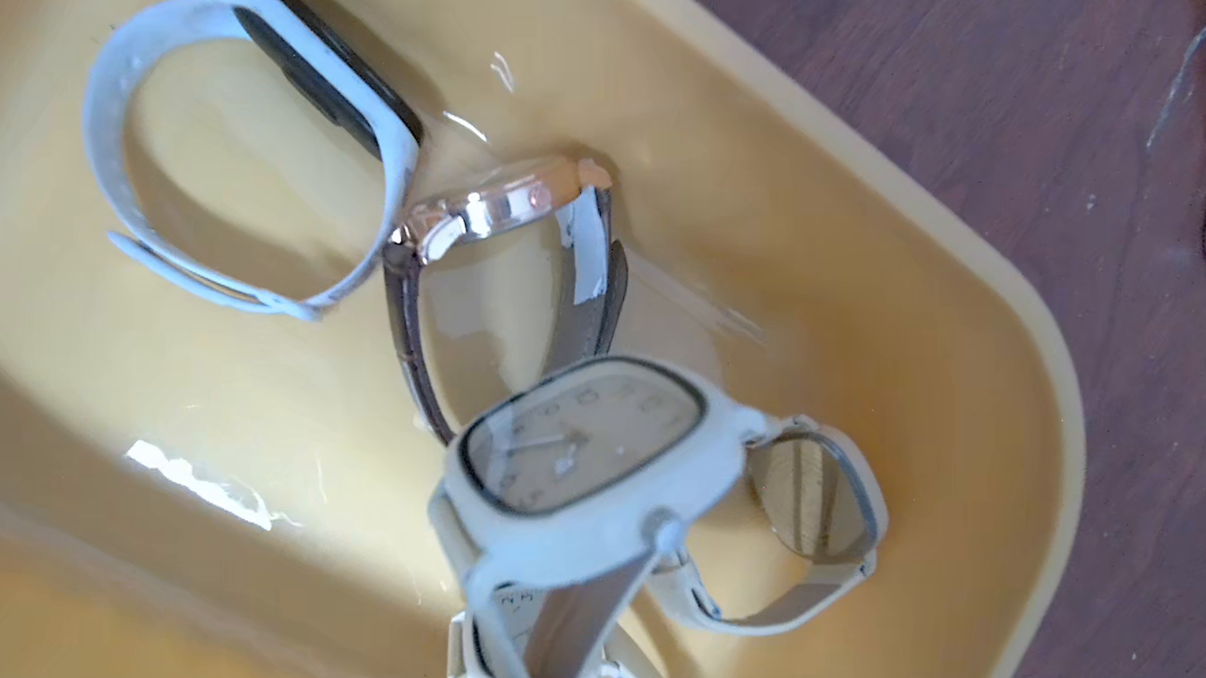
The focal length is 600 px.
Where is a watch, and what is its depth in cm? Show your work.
Location: (246, 8)
Opposite edges: (138, 261), (346, 45)
Size in pixels = √((346 - 138)² + (261 - 45)²) = 300 px
Physical size ≈ 6.4 cm
Distance from the camera = focal length · physical size / size in pixels = 600 · 6.4 / 300 = 12.8 cm
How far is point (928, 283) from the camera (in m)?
0.117
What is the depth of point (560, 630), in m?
0.083
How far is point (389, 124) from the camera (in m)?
0.129
